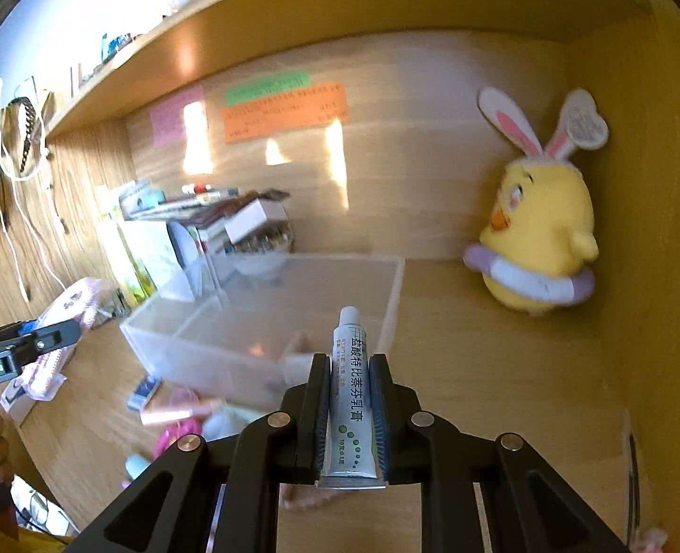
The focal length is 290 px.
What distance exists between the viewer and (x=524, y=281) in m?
0.23

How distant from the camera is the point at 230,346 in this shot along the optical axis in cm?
30.9

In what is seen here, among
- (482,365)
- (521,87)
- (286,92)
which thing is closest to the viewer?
(482,365)

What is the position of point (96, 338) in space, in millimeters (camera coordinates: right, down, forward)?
(-404, 95, 348)

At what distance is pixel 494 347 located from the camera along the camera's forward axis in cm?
26.0

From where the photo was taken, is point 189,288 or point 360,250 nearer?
point 189,288

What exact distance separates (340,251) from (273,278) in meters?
0.15

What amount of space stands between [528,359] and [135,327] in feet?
1.26

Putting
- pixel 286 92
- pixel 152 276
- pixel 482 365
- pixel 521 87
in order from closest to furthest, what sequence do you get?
pixel 482 365, pixel 521 87, pixel 286 92, pixel 152 276

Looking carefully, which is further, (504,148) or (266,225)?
(266,225)

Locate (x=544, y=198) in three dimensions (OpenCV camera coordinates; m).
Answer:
(0.196, -0.079, 0.225)

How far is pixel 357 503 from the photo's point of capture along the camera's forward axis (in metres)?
0.15

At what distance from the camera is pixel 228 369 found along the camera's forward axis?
0.657 ft

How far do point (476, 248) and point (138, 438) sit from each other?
1.317 ft

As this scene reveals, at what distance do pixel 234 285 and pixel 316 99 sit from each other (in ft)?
0.93

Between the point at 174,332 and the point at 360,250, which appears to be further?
the point at 360,250

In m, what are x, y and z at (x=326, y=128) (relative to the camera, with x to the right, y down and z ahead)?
(-0.020, -0.212, 0.380)

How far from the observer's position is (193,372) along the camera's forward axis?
0.23m

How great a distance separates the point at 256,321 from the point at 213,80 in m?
0.39

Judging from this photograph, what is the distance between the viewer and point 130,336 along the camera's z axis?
233 mm

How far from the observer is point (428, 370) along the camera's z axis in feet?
0.82

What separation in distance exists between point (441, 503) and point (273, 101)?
46.7 centimetres

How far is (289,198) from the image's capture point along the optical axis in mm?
447
